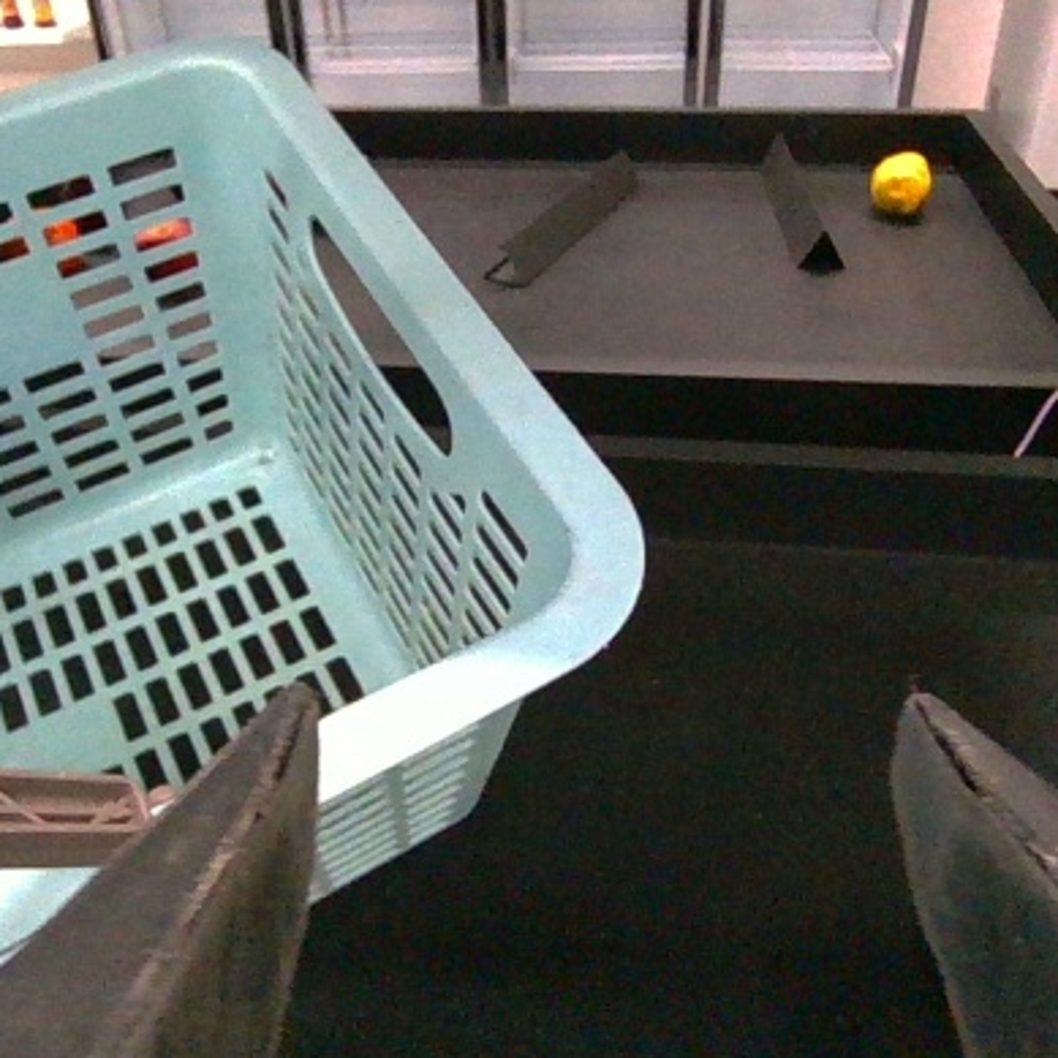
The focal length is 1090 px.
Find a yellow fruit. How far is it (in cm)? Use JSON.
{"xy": [896, 183], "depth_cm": 111.0}
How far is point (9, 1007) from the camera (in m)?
0.062
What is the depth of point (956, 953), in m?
0.088
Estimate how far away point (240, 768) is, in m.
0.084
